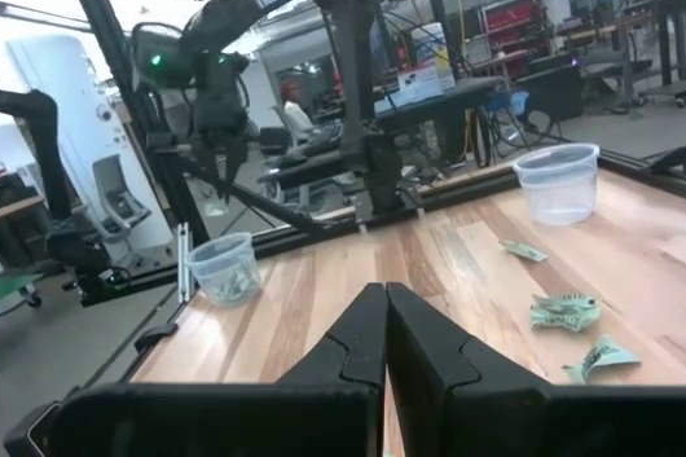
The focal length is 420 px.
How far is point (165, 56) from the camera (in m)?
0.53
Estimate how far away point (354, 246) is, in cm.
70.9
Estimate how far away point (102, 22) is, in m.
0.68
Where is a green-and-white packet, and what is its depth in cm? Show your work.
Pixel: (608, 354)
Edge pixels: (565, 370), (623, 348)
Apparent size = √((623 − 565)² + (370 − 348)²) = 62 px
Physical size ≈ 4.9 cm
Depth = focal length × physical size / apparent size = 420 × 4.9 / 62 = 33.2 cm
